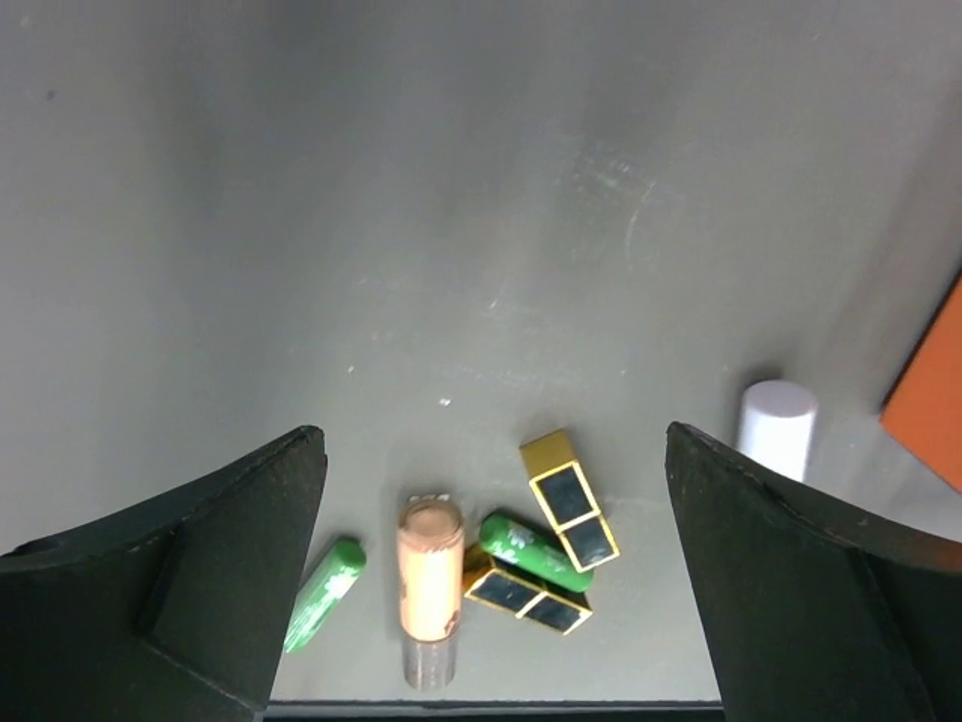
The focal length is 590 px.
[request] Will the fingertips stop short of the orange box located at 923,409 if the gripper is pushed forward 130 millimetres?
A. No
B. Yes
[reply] A
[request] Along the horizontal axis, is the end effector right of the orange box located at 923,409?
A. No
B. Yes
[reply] A
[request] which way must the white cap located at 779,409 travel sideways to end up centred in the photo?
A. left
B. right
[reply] A
